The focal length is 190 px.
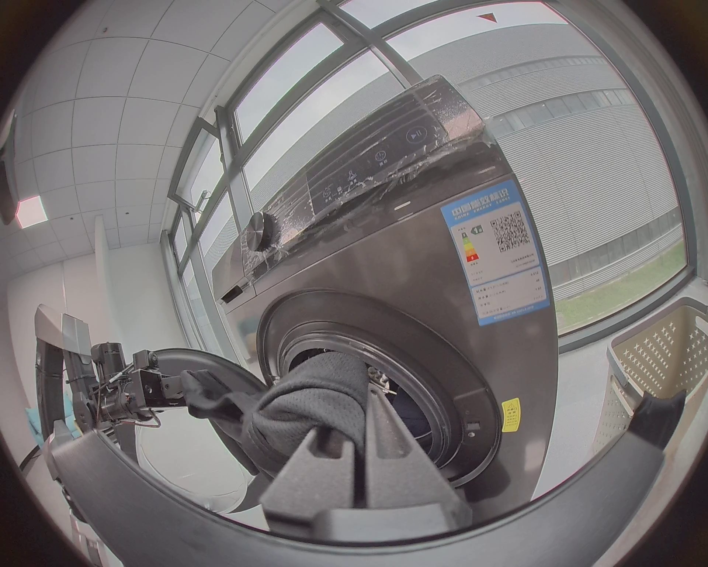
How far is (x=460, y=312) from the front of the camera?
0.513 feet

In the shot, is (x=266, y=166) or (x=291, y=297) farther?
(x=266, y=166)

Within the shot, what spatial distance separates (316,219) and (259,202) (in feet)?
4.974

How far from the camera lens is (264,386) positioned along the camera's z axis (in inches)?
14.54

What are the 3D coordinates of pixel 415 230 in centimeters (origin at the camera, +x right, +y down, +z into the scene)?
(5.3, -4.6, 16.0)

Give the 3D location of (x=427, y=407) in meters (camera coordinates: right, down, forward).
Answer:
(0.089, 0.151, 0.199)

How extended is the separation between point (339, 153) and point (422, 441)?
473 mm

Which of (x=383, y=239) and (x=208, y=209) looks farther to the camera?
(x=208, y=209)

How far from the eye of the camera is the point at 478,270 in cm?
14.1

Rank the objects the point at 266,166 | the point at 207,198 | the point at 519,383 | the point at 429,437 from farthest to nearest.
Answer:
1. the point at 207,198
2. the point at 266,166
3. the point at 429,437
4. the point at 519,383

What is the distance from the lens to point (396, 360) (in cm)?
21.1

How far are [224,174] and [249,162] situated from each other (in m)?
0.247

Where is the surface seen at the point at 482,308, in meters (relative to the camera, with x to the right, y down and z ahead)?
(0.111, 0.022, 0.146)

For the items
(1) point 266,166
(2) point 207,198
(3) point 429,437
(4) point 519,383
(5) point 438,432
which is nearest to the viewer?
(4) point 519,383

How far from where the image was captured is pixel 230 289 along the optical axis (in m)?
0.348

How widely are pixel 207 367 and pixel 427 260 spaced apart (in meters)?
0.437

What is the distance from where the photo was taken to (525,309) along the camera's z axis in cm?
12.7

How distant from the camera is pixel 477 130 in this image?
0.106 m

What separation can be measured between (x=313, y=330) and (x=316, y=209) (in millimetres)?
168

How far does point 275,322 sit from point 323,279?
0.503 feet

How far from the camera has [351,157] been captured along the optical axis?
170 millimetres

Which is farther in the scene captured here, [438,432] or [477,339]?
[438,432]

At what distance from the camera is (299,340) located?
28.7 centimetres
